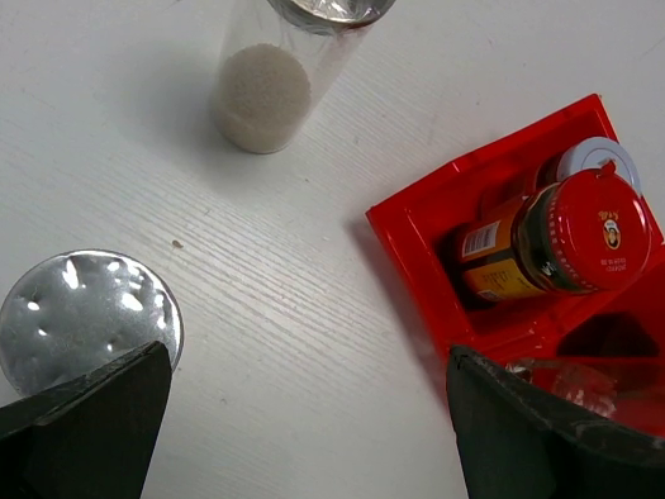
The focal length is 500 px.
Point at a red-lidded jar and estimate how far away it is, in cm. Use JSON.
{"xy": [576, 237], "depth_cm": 24.9}
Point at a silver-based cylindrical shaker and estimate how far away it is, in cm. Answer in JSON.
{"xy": [289, 43], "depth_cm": 21.9}
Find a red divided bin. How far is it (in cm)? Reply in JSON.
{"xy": [650, 318], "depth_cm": 38.6}
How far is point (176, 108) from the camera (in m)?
0.327
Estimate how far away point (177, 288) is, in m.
0.315
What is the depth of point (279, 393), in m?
0.330
